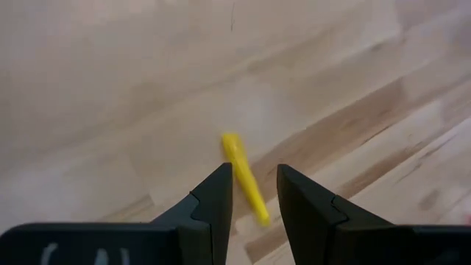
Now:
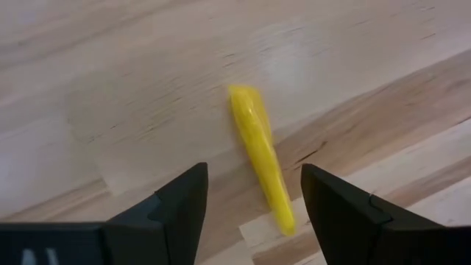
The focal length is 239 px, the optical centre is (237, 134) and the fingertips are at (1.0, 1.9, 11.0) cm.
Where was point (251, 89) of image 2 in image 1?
[234, 135]
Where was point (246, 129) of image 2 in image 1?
[234, 158]
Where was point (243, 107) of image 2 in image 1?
[231, 146]
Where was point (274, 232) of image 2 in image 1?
[256, 227]
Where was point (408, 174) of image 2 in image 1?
[337, 180]
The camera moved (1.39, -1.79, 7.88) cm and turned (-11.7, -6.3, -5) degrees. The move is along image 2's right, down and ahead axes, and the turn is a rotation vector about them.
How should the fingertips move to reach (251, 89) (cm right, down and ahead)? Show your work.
In image 1: (234, 135)
Lens distortion: small
Without the rotation = (234, 135) rotated by (11.7, 6.3, 5) degrees = (263, 86)
Shift in x = 263 - 251 = 12 px
Pixels from centre = 263 - 237 = 26 px
Depth = (focal length * move right - pixels from centre * move ahead) / shift = (239 * 1.39 - 26 * 7.88) / 12 = (332.21 - 204.88) / 12 = 127.33 / 12 = 10.6 cm
Right of the camera = (x - centre x) * depth / focal length = (251 - 237) * 10.6 / 239 = 0.6 cm
Down from the camera = (y - centre y) * depth / focal length = (89 - 134) * 10.6 / 239 = -2.0 cm
From the fingertips = (right, down, depth) - fingertips = (0.6, -2.0, 10.6) - (1.0, 1.9, 11.0) = (-0.4, -3.9, -0.4) cm
Between the fingers? no
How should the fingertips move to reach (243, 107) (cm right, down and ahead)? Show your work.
In image 1: (231, 146)
Lens distortion: small
Without the rotation = (231, 146) rotated by (11.7, 6.3, 5) degrees = (259, 97)
Shift in x = 259 - 243 = 16 px
Pixels from centre = 259 - 237 = 22 px
Depth = (focal length * move right - pixels from centre * move ahead) / shift = (239 * 1.39 - 22 * 7.88) / 16 = (332.21 - 173.36) / 16 = 158.85 / 16 = 9.9 cm
Right of the camera = (x - centre x) * depth / focal length = (243 - 237) * 9.9 / 239 = 0.2 cm
Down from the camera = (y - centre y) * depth / focal length = (107 - 134) * 9.9 / 239 = -1.1 cm
From the fingertips = (right, down, depth) - fingertips = (0.2, -1.1, 9.9) - (1.0, 1.9, 11.0) = (-0.8, -3.0, -1.1) cm
Between the fingers? no
